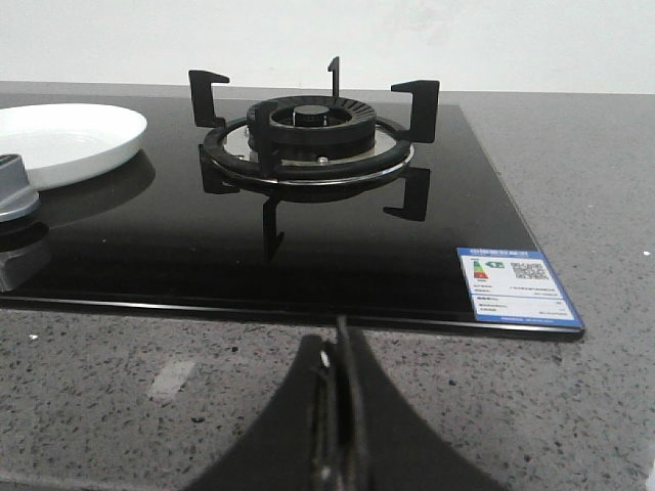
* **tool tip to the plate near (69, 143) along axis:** 0.345 m.
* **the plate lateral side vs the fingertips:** Left.
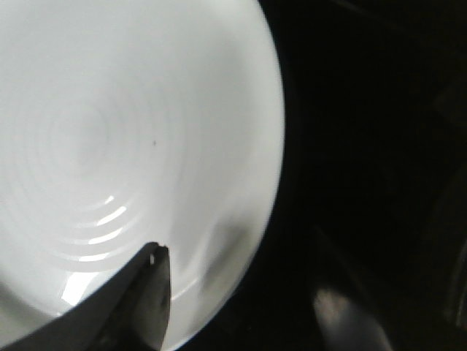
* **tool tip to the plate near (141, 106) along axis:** 0.047 m.
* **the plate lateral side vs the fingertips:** Left.
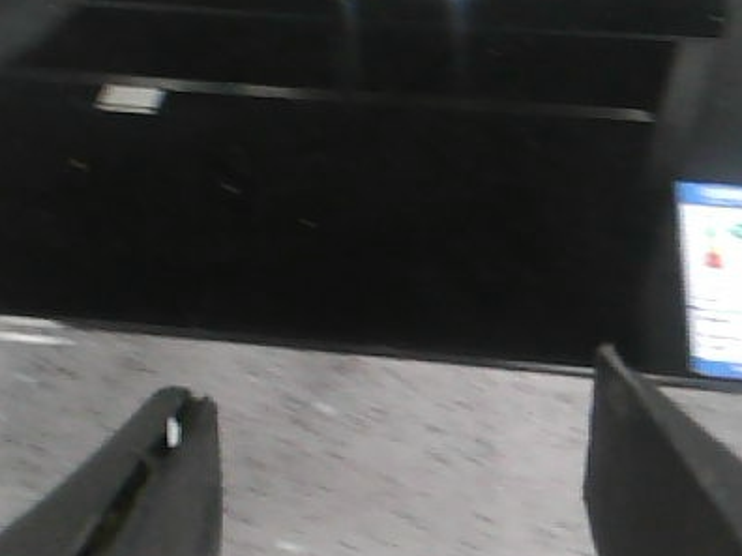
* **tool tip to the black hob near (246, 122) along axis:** 0.215 m.
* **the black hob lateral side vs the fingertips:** Left.
